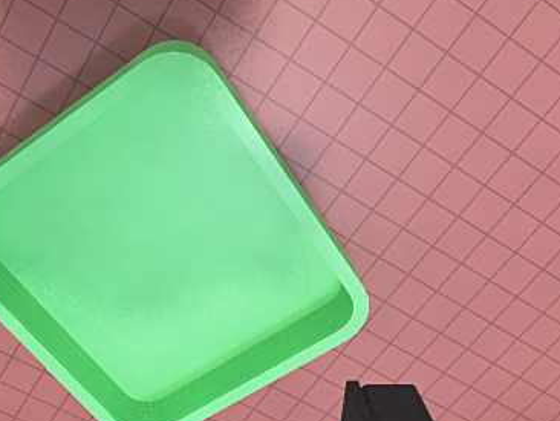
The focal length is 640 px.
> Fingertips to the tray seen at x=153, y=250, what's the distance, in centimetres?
16.4 cm
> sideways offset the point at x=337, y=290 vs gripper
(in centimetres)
right by 8.4 cm
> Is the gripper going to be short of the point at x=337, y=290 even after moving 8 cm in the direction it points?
yep
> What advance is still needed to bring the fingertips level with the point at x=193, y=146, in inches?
6.2 in
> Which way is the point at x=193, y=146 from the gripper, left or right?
right
